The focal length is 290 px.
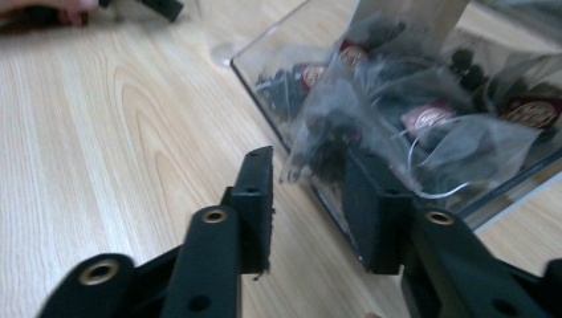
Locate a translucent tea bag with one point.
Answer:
(332, 126)

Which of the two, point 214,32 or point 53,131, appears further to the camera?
point 214,32

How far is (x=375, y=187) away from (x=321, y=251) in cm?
10.9

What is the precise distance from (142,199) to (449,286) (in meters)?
0.183

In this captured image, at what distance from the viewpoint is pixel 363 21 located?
0.557ft

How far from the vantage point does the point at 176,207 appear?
0.613 feet

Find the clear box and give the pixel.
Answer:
(279, 73)

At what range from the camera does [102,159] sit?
0.206m

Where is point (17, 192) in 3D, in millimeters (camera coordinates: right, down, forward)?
(-171, 22, 186)

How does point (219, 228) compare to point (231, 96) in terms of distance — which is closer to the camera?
point (219, 228)

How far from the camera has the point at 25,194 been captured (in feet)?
0.609

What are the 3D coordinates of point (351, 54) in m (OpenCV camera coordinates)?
(0.040, -0.057, 0.157)

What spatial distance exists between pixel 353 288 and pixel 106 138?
7.99 inches

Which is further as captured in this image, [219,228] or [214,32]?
[214,32]

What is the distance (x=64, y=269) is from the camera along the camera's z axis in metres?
0.160

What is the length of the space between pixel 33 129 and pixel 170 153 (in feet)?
0.358

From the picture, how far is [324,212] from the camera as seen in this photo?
0.627 ft

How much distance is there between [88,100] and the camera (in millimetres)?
241

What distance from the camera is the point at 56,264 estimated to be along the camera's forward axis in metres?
0.161
